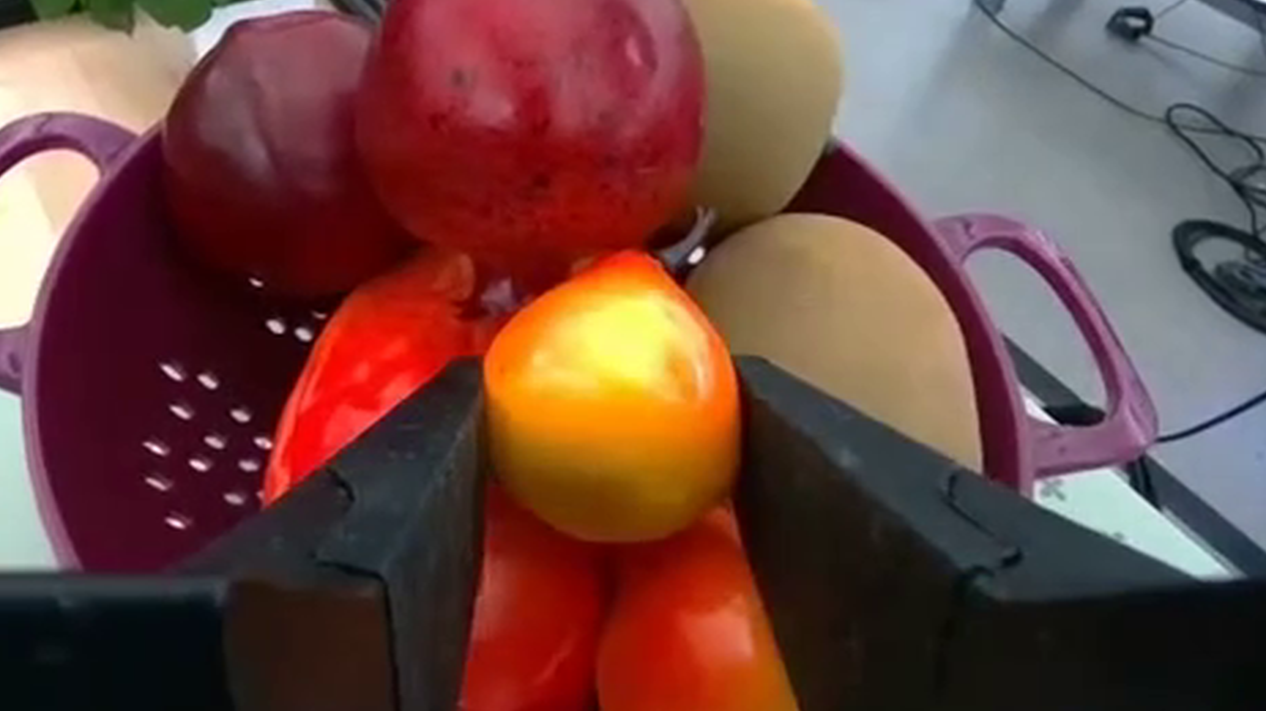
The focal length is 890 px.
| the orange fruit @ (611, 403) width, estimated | 2.9 cm. |
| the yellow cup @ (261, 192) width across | Not found. |
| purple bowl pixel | (86, 373) |
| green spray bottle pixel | Green spray bottle not visible. |
